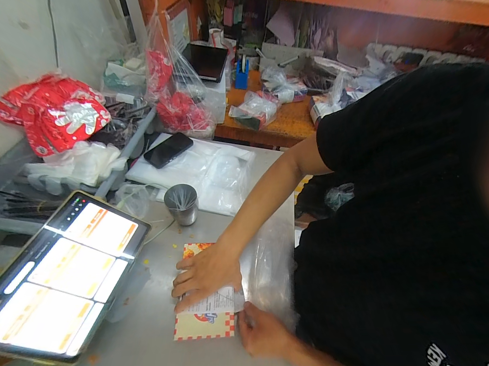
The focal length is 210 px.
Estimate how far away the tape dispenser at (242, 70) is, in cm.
102.5
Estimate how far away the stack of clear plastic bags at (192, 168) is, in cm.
64.8
